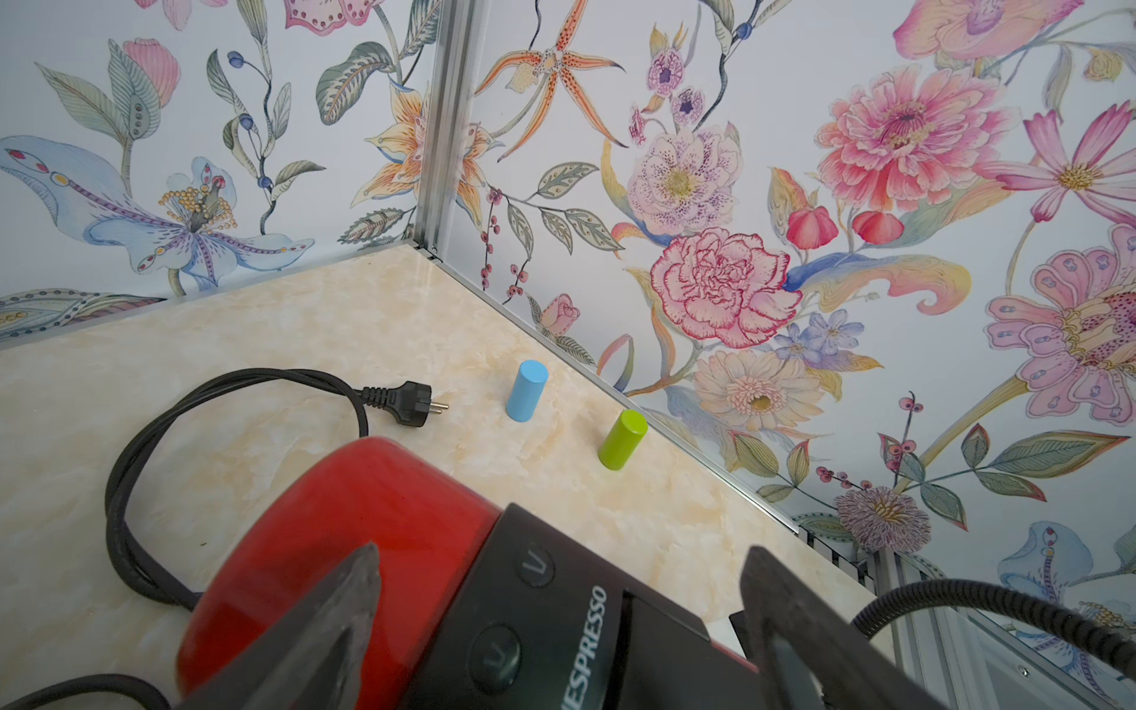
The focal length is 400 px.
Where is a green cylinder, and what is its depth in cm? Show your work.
Position in the image: (622, 439)
Edges: (607, 467), (639, 413)
Size in the image = sqrt((639 - 607)**2 + (467 - 413)**2) = 63 px
True size ~ 6.4 cm
Depth = focal length * true size / size in the image = 400 * 6.4 / 63 = 40.6 cm
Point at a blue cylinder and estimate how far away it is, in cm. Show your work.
Position in the image: (528, 391)
Edges: (517, 420), (537, 361)
Size in the image = sqrt((537 - 517)**2 + (420 - 361)**2) = 62 px
True size ~ 6.3 cm
Depth = focal length * true size / size in the image = 400 * 6.3 / 62 = 40.6 cm
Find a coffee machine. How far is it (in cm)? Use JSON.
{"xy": [368, 522], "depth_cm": 10.9}
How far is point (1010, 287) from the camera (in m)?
0.339
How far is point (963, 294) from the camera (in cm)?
35.5
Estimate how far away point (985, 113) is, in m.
0.311
